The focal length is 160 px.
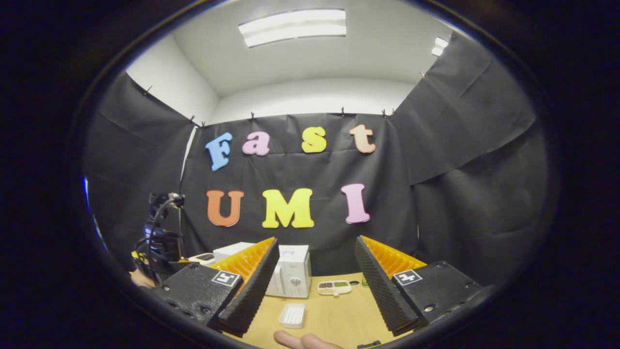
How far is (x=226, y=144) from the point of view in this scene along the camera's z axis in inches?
43.75

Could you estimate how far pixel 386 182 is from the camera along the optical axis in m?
1.055

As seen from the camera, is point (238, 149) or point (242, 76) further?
point (242, 76)

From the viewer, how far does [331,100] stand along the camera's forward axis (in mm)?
1737

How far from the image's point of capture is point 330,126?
1.245m

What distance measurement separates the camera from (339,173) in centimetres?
110.0

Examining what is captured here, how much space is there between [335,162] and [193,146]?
1.194m

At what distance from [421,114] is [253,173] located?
133.1 cm

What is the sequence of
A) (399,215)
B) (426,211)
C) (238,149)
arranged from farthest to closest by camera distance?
(238,149)
(399,215)
(426,211)

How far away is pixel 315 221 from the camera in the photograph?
1004 mm

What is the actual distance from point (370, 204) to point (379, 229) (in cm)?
21.1

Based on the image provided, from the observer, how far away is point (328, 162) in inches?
45.38

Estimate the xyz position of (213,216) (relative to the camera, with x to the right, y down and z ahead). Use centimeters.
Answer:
(-71.2, 32.5, 93.3)

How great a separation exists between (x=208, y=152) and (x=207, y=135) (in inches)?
7.50

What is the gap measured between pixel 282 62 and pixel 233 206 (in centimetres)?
224.8

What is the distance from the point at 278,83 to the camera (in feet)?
6.757

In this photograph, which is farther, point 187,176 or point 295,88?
point 295,88

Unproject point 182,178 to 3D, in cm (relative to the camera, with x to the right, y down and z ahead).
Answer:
(-101.7, 1.0, 91.0)

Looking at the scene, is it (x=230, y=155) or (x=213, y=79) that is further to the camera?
(x=213, y=79)

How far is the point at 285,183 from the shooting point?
1.106 meters

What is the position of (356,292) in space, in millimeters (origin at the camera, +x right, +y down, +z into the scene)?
(214, 612, 515)

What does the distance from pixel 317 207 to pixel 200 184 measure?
2.974ft

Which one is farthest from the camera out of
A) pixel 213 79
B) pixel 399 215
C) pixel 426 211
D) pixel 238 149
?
pixel 213 79
